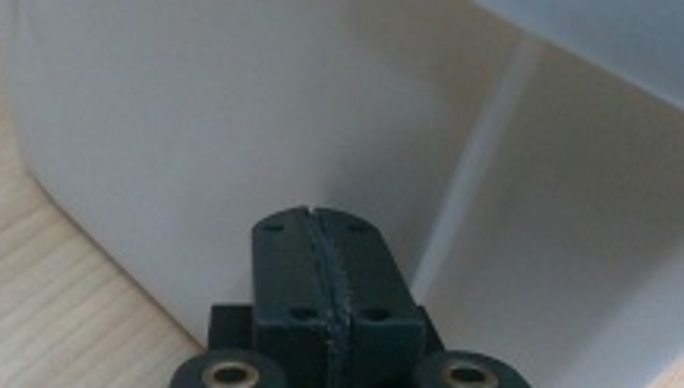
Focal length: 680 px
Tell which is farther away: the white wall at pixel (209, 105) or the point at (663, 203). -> My answer is the white wall at pixel (209, 105).
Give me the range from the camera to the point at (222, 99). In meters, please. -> Looks like 0.112m.
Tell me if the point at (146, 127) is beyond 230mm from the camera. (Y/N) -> N.
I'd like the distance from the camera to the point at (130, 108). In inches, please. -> Its depth is about 5.5in.
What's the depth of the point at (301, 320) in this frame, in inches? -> Somewhere near 3.1in.
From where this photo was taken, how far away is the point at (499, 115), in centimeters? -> 8.2cm, roughly.
